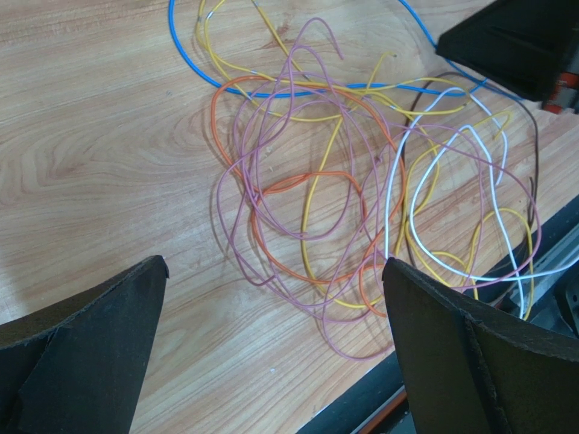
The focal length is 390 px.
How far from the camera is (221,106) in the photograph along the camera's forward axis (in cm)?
20.4

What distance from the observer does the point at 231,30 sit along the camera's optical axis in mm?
210

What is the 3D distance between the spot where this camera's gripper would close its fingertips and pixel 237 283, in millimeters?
58

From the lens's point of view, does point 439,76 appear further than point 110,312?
Yes

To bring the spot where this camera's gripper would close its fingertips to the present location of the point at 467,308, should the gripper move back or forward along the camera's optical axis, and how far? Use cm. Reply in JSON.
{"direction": "back", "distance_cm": 5.4}

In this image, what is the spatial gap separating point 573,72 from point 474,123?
114 mm

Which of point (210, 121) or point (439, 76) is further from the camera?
point (439, 76)

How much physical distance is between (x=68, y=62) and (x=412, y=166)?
206 mm

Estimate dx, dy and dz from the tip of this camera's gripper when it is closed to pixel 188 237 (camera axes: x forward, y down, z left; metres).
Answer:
(0.042, -0.010, 0.044)

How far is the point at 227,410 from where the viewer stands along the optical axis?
0.636 ft

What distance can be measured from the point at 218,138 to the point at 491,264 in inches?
9.02

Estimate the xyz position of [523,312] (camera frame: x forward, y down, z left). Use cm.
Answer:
(31.4, 7.6, -18.5)

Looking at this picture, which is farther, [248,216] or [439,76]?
[439,76]

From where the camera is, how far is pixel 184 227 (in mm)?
190

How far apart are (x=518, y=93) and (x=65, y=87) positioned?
231 millimetres

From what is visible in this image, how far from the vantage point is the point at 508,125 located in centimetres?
32.6

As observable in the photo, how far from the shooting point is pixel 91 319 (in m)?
0.087

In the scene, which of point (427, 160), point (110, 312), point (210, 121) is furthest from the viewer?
point (427, 160)

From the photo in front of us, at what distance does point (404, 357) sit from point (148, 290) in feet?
0.278

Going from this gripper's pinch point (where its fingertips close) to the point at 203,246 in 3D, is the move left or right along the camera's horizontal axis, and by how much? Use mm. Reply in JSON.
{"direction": "left", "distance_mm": 37}

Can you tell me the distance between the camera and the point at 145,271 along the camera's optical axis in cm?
12.3

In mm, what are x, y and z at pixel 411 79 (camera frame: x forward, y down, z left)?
(274, -95, -84)

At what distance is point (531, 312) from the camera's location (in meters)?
0.321

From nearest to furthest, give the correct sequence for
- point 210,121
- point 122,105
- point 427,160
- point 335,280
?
point 122,105, point 210,121, point 335,280, point 427,160

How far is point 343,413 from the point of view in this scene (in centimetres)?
23.5

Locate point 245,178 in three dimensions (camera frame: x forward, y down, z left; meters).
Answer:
(0.204, -0.020, 0.023)

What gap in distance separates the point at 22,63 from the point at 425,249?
246mm
